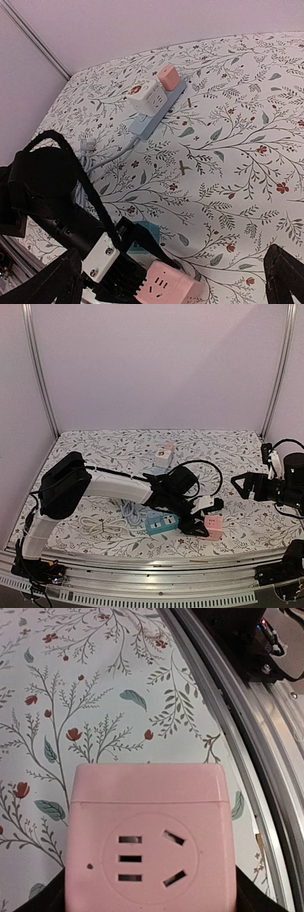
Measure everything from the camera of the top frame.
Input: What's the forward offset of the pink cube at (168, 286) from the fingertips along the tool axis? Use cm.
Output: Around 6.9 centimetres forward.
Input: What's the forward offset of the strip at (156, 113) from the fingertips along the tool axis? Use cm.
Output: Around 37.0 centimetres forward.
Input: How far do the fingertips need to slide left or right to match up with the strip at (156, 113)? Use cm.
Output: 2.6 centimetres left, more or less.
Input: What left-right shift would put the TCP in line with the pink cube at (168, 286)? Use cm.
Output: 0.3 centimetres left or so.
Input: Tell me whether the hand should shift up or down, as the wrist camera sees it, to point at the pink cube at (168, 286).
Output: Camera frame says down.
